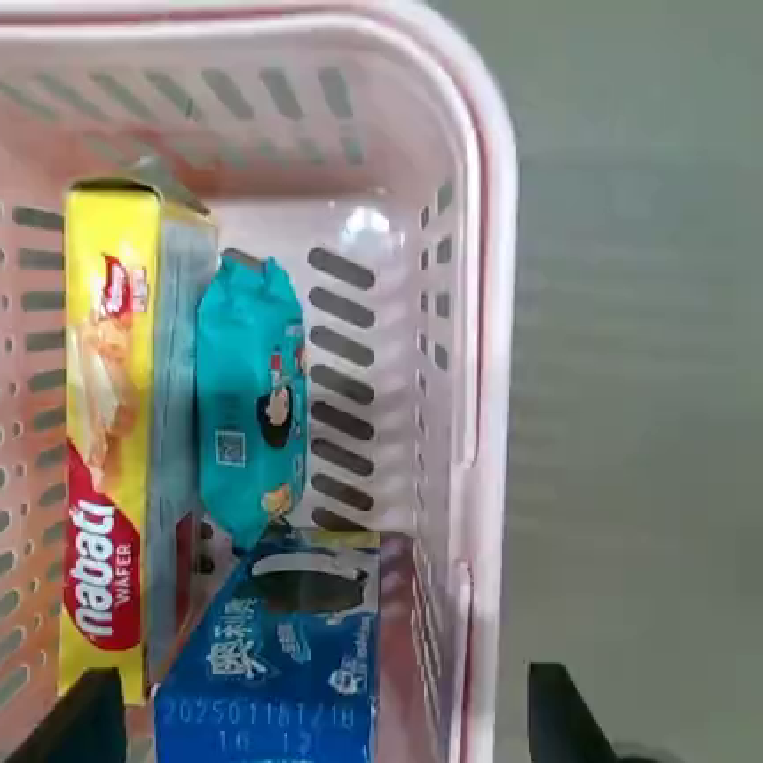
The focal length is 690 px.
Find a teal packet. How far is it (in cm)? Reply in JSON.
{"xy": [252, 417], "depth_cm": 28.8}
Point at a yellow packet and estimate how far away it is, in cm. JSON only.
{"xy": [110, 479], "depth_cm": 24.8}
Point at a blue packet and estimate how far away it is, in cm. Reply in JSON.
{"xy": [270, 710], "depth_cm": 17.6}
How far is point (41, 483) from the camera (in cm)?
29.0
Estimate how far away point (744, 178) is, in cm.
30.7
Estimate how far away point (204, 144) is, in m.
0.262
